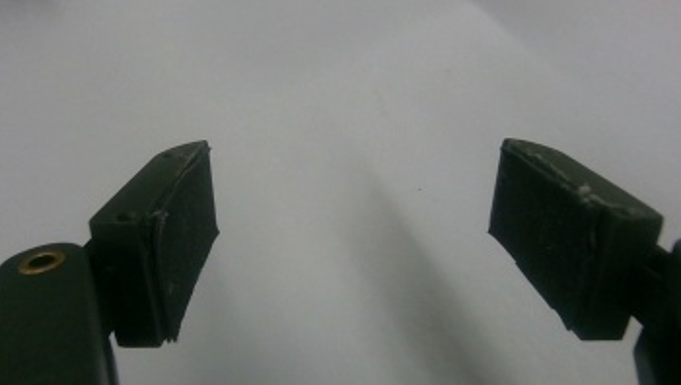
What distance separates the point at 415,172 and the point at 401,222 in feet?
0.072

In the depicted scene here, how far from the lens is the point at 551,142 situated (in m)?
0.163

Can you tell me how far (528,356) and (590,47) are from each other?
13.2 centimetres

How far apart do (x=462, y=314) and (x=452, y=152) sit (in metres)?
0.062

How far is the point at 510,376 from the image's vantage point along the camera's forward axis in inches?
5.03

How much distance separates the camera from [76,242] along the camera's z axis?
0.171m

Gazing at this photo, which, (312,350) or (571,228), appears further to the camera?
(312,350)

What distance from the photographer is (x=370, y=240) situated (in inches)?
6.08

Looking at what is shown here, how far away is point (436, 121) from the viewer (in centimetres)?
17.5

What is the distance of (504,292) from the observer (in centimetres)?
13.9

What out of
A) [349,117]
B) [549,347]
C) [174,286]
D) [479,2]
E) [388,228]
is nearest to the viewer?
[174,286]

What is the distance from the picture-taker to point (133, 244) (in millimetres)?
68

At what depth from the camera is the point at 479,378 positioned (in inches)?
5.07

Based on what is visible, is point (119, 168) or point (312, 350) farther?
point (119, 168)

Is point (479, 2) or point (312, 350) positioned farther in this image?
point (479, 2)

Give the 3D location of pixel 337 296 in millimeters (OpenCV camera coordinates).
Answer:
(-1, 36, 146)

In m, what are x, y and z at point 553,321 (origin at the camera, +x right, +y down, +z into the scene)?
(0.066, 0.040, 0.134)

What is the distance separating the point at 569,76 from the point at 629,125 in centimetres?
3.0

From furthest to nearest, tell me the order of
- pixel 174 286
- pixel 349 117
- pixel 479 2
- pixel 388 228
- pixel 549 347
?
1. pixel 479 2
2. pixel 349 117
3. pixel 388 228
4. pixel 549 347
5. pixel 174 286

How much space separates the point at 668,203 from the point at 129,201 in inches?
6.47

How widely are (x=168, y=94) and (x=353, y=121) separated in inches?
3.73

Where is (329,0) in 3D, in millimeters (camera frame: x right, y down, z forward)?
(-6, -101, 219)

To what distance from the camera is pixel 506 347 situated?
132mm
